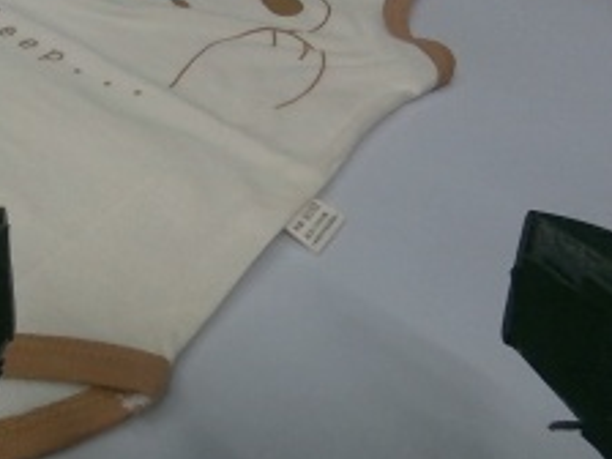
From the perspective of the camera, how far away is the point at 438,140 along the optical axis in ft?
0.760

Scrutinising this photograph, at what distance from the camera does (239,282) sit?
0.553 feet

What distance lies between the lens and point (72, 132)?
7.70 inches

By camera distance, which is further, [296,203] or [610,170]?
[610,170]

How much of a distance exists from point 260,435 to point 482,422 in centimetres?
5.5

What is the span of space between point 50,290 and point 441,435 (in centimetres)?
10.5

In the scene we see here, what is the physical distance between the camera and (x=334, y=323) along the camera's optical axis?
0.546 ft

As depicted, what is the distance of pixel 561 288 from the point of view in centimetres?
8.9

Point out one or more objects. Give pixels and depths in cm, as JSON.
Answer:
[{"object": "bodysuit", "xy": [1, 113], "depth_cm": 19.7}]

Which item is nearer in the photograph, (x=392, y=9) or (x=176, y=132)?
(x=176, y=132)

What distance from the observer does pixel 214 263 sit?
0.171 meters

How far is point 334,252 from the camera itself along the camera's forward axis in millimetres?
184

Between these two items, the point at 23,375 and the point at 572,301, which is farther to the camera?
the point at 23,375

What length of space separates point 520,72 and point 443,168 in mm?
87

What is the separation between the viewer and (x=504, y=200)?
8.46 inches

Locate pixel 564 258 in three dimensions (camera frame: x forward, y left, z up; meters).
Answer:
(0.088, -0.034, -0.004)

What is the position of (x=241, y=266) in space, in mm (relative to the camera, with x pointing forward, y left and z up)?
(172, 19, -11)

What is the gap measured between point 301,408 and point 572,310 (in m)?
0.078
